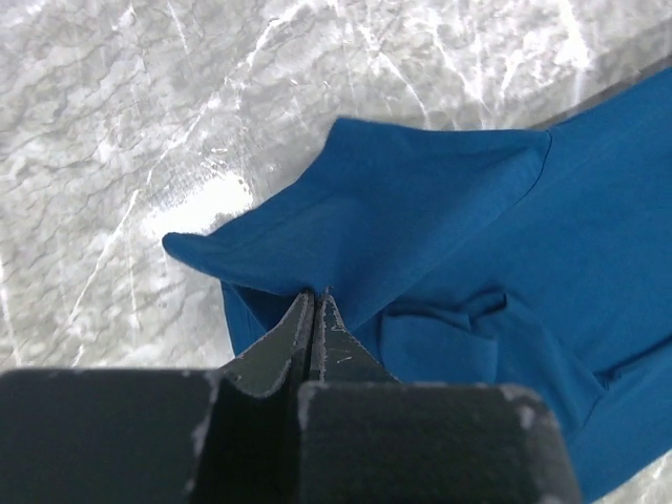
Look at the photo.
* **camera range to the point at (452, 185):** 248 mm.
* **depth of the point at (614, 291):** 315 mm.
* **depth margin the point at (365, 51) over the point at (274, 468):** 199 mm.
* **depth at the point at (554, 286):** 304 mm.
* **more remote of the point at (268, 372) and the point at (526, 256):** The point at (526, 256).
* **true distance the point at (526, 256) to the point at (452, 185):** 95 mm.
